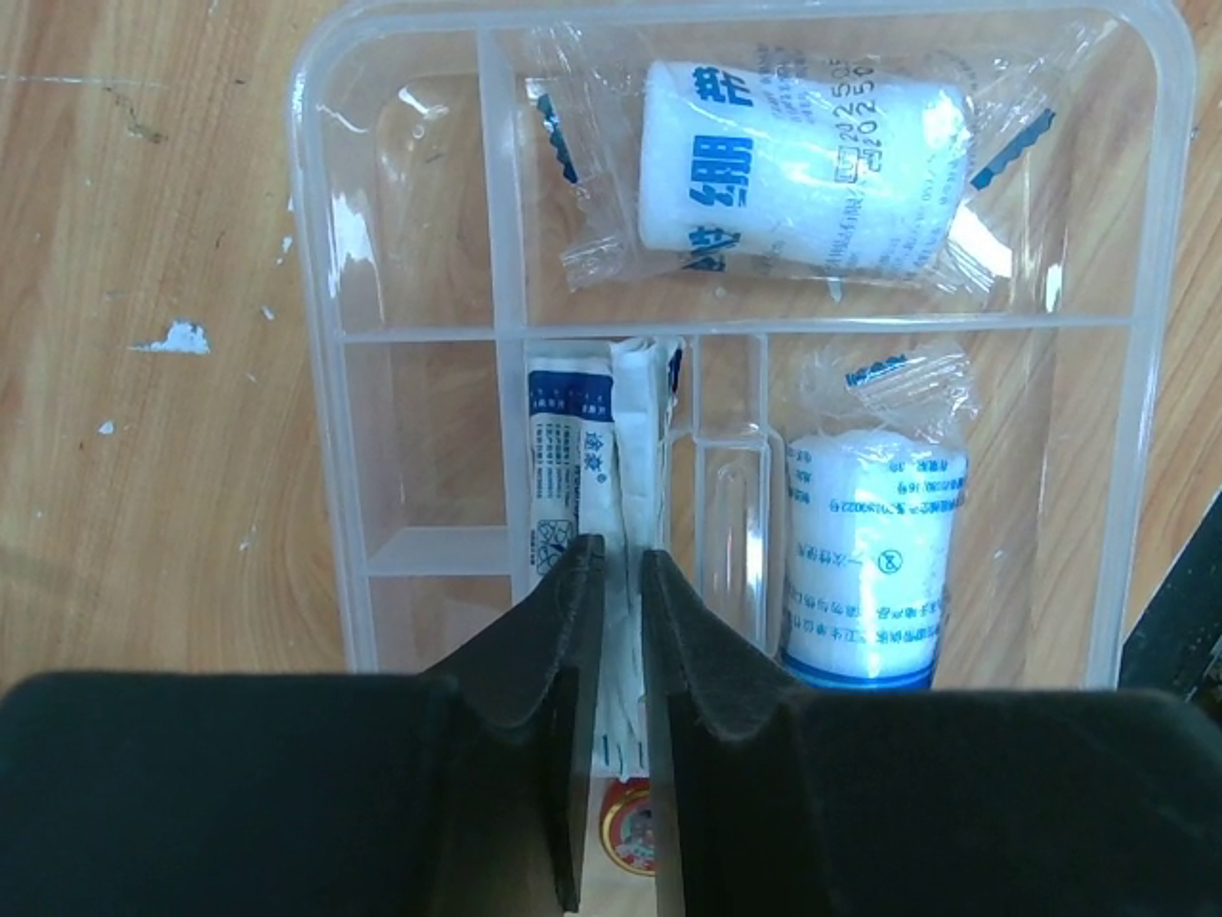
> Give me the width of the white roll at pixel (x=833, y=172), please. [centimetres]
Close to 2.8 centimeters.
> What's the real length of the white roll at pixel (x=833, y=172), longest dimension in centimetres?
I'd put the white roll at pixel (x=833, y=172) at 5.3 centimeters.
